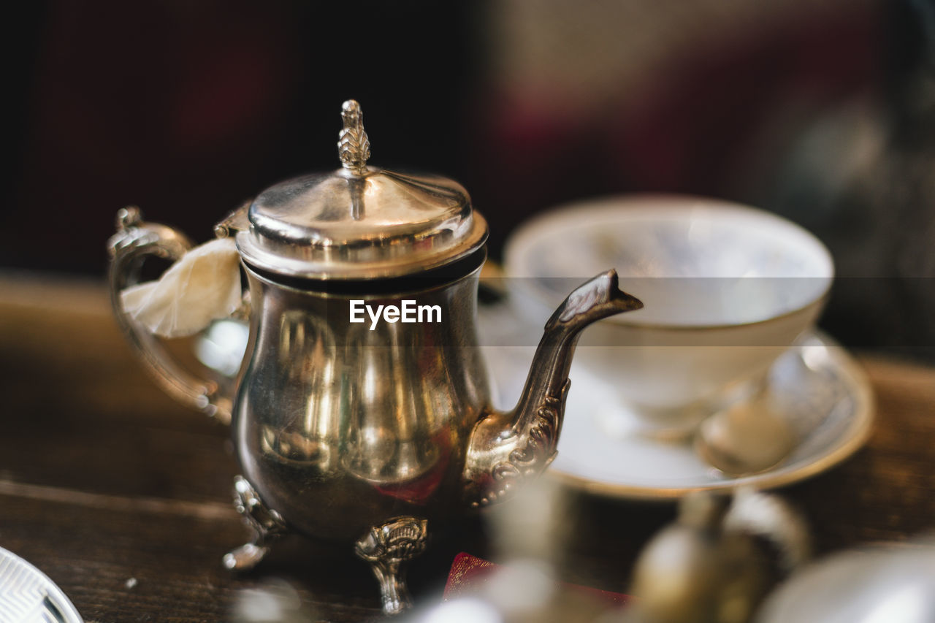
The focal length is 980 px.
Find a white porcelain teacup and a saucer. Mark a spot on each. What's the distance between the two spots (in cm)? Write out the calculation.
White porcelain teacup: at (681, 290), depth ≈ 38.2 cm
Saucer: at (675, 465), depth ≈ 32.2 cm
Gap in the image plane ≈ 6.1 cm
Depth gap = 38.2 - 32.2 = 6.0 cm
Distance = √(gap in the image plane² + depth gap²) = √(6.1² + 6.0²) = 8.6 cm
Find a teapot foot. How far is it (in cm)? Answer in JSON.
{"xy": [394, 556], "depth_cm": 25.9}
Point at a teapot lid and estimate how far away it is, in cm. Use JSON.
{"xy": [360, 218], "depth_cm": 23.6}
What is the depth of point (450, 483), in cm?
26.0
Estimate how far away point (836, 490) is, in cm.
31.6
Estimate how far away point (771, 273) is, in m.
0.355
